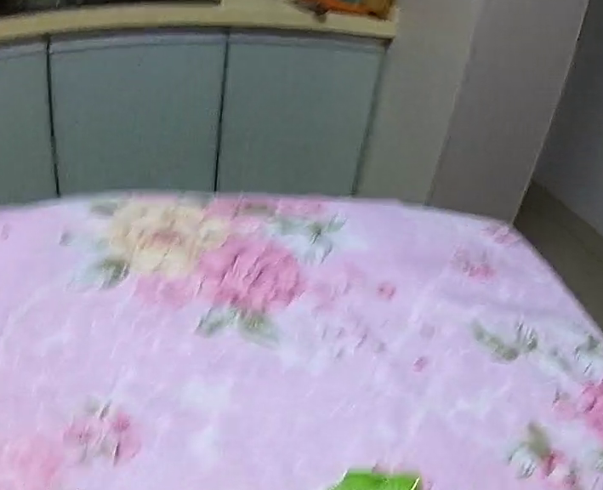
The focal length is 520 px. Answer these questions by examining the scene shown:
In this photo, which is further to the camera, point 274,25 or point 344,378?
point 274,25

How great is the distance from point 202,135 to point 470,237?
2.591 ft

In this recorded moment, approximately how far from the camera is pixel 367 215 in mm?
489

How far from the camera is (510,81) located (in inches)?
40.78

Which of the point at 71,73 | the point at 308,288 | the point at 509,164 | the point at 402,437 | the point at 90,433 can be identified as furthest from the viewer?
the point at 509,164

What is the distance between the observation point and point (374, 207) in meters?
0.51

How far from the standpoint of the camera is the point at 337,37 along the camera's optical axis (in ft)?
3.74

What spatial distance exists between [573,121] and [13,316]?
2549 millimetres

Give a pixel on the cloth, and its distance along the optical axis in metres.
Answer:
(168,354), 0.307 metres

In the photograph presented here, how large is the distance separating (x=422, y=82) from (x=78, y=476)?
107.7cm

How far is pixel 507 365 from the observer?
1.168ft

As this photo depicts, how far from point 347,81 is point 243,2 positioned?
30.3 cm

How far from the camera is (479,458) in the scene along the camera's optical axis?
283mm

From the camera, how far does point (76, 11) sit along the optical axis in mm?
895

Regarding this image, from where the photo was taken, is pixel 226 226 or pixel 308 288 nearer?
pixel 308 288

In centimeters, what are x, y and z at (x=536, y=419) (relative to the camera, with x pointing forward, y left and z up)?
(31.6, -16.2, -10.9)

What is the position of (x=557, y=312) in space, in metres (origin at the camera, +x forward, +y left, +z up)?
(0.429, -0.230, -0.049)

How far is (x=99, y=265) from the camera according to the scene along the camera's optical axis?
359mm
